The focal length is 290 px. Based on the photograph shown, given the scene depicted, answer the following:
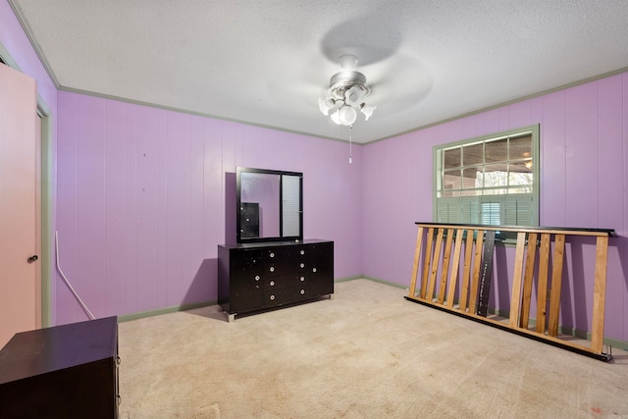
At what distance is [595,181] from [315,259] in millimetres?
3020

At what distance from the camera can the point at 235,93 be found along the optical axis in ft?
10.1

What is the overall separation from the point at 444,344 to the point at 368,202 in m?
2.86

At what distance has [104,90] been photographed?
9.77 ft

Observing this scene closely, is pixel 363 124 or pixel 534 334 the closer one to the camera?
pixel 534 334

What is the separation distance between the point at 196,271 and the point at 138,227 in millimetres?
864

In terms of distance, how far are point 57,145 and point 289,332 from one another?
300 cm

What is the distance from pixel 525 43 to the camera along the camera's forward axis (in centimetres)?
213

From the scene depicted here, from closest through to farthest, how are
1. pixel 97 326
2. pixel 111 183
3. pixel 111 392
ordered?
pixel 111 392 < pixel 97 326 < pixel 111 183

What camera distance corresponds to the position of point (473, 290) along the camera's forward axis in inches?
130

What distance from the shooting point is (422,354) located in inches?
95.2

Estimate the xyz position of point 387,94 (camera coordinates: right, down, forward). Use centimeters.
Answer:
(79, -124, 309)

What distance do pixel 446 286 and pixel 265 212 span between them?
2.63 m

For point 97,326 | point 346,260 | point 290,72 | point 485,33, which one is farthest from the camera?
point 346,260

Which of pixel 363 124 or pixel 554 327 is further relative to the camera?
pixel 363 124

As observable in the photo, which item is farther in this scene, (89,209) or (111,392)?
(89,209)

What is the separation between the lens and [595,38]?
6.77 feet

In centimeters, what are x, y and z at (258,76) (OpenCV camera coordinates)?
(-52, -125, 268)

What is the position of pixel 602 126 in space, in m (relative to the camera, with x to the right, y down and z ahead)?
(2.65, -0.76, 2.62)

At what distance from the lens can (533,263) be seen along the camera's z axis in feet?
9.57

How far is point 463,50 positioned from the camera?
2234 mm

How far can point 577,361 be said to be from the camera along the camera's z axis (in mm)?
2301

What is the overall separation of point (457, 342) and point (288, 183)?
2.84 metres
